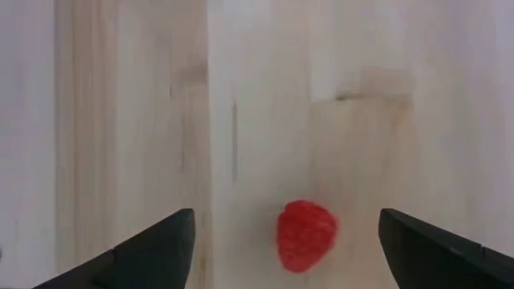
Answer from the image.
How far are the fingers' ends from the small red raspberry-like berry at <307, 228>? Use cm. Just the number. 0.7
